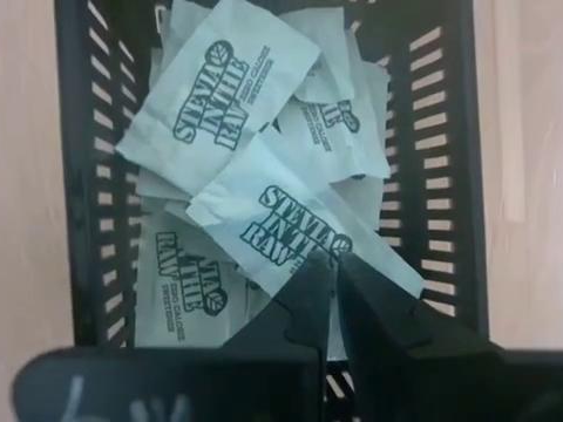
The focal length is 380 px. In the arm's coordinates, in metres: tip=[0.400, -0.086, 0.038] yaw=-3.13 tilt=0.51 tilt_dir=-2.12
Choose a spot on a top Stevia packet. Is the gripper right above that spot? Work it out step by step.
Top Stevia packet: pixel (300, 229)
Going straight down, the gripper lands at: (283, 263)
Error right in the image: about -0.007 m (measured in the arm's xy plane; from this camera angle, the point appears right of the landing spot)
Error up in the image: about 0.013 m
Image right, in the arm's axes = (cos(yaw), sin(yaw)) = (cos(-3.13), sin(-3.13)) = (-1.000, -0.012)
Image up, in the arm's axes = (-sin(yaw), cos(yaw)) = (0.012, -1.000)
Move = error right * image right + error up * image up = -0.007 * (-1.000, -0.012) + 0.013 * (0.012, -1.000) = (0.007, -0.013) m
Target = tip + move = (0.400, -0.086) + (0.007, -0.013) = (0.407, -0.099) m
Length of the move = sqrt(0.007^2 + (-0.013)^2) = 0.015 m
Lined up (within 0.02 m)? 0.015 < 0.02, so yes
